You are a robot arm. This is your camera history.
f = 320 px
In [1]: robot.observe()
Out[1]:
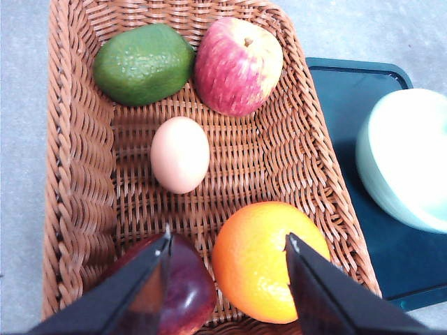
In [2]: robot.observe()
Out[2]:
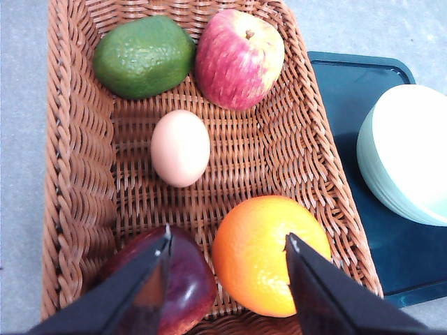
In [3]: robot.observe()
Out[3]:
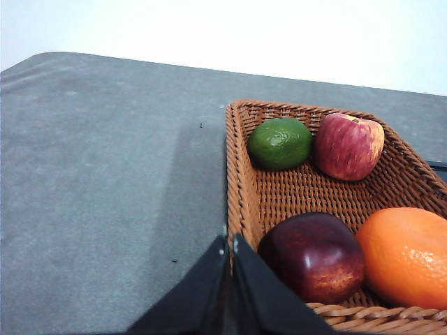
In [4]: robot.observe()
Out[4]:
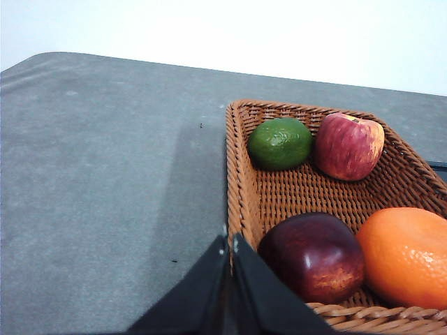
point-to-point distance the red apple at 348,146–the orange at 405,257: 14.6cm
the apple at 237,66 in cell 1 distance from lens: 23.6cm
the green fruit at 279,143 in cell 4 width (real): 7.3cm
